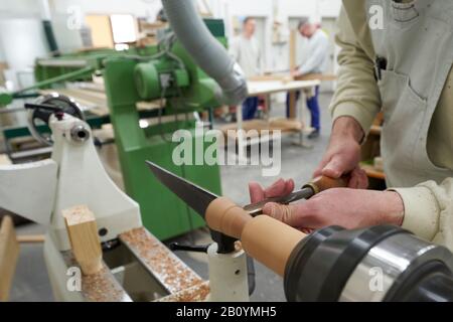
the wood turning chisel at column 300, row 193/the surface at column 174, row 18 farther from lens:
surface at column 174, row 18
nearest to cam (the surface at column 438, row 120|the wooden plank at column 84, row 238):
surface at column 438, row 120
farther item, the surface at column 255, row 232 vs the surface at column 343, row 150:
surface at column 343, row 150
the wooden plank at column 84, row 238 → the wood turning chisel at column 300, row 193 length (cm):
34.5
line length the surface at column 438, row 120 to the surface at column 255, row 232 (cm):
33.6
